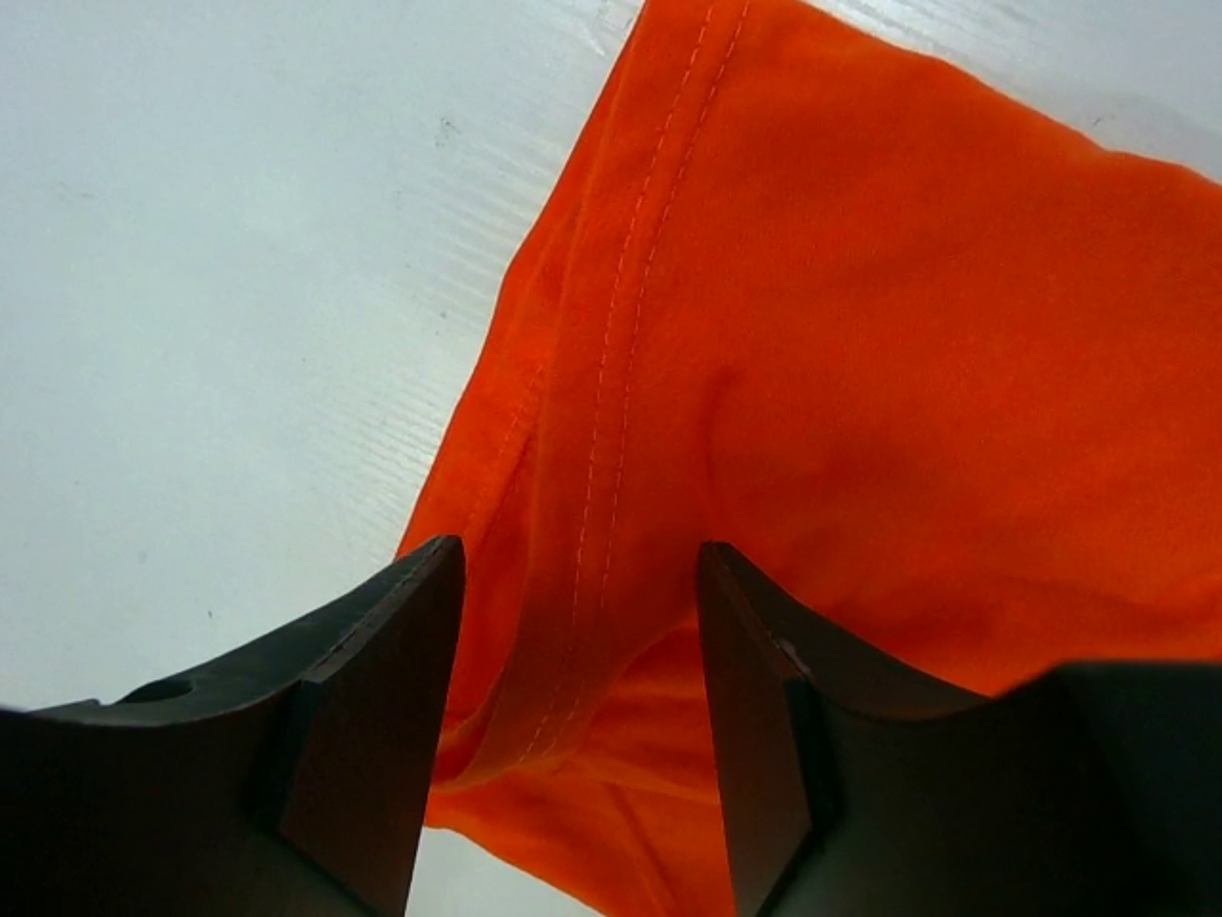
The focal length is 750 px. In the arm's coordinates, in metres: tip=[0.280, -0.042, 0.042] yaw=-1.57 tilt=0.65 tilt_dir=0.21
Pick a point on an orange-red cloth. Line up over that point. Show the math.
Orange-red cloth: at (846, 319)
Going straight down, the gripper lands at: (586, 537)
Gap right in the image ≈ 0.052 m
Gap up in the image ≈ 0.046 m
Image right, in the arm's axes = (cos(yaw), sin(yaw)) = (cos(-1.57), sin(-1.57)) = (0.001, -1.000)
Image up, in the arm's axes = (-sin(yaw), cos(yaw)) = (1.000, 0.001)
Move = gap right · image right + gap up · image up = 0.052 · (0.001, -1.000) + 0.046 · (1.000, 0.001) = (0.046, -0.052) m
Goal = tip + move = (0.280, -0.042) + (0.046, -0.052) = (0.326, -0.094) m
Length of the move = √(0.046² + (-0.052)²) = 0.069 m
Lined up before moving (within 0.02 m)? 0.069 ≥ 0.02, so no
